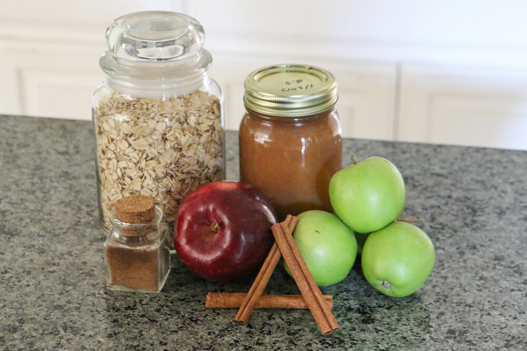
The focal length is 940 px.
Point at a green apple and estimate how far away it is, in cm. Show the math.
Pixel: (368, 194)
Edge pixels: (334, 211), (402, 177)
Apparent size = sqrt((402 - 334)**2 + (211 - 177)**2) = 76 px
Physical size ~ 5.6 cm
Distance = focal length * physical size / apparent size = 940 * 5.6 / 76 = 69.3 cm
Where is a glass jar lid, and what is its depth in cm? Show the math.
Pixel: (156, 54)
Edge pixels: (103, 54), (211, 56)
Apparent size = sqrt((211 - 103)**2 + (56 - 54)**2) = 108 px
Physical size ~ 8.2 cm
Distance = focal length * physical size / apparent size = 940 * 8.2 / 108 = 71.4 cm
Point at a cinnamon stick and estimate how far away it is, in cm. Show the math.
Pixel: (261, 302)
Edge pixels: (206, 300), (332, 302)
Apparent size = sqrt((332 - 206)**2 + (302 - 300)**2) = 126 px
Physical size ~ 9.1 cm
Distance = focal length * physical size / apparent size = 940 * 9.1 / 126 = 67.9 cm
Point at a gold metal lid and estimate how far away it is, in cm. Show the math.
Pixel: (290, 90)
Edge pixels: (245, 90), (336, 89)
Apparent size = sqrt((336 - 245)**2 + (90 - 89)**2) = 91 px
Physical size ~ 6.9 cm
Distance = focal length * physical size / apparent size = 940 * 6.9 / 91 = 71.3 cm
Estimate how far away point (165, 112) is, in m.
0.713
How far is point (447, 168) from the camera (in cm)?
89.2
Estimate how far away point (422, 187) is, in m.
0.856
